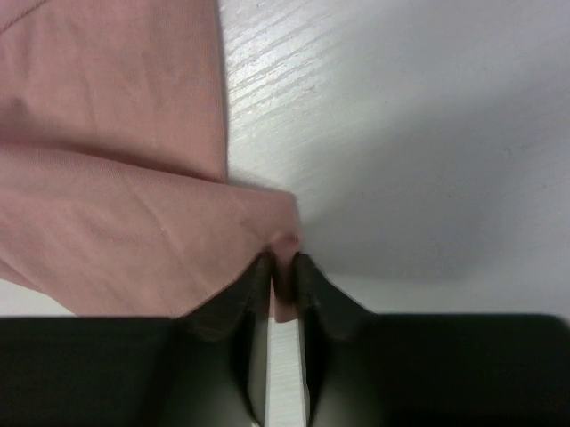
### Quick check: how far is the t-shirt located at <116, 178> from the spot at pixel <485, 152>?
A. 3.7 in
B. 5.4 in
B

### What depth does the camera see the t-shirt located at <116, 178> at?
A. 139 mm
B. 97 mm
A

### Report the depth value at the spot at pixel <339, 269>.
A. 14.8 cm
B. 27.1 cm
A

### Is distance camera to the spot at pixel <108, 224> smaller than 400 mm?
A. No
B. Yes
B

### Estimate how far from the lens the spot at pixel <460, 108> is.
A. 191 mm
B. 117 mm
B

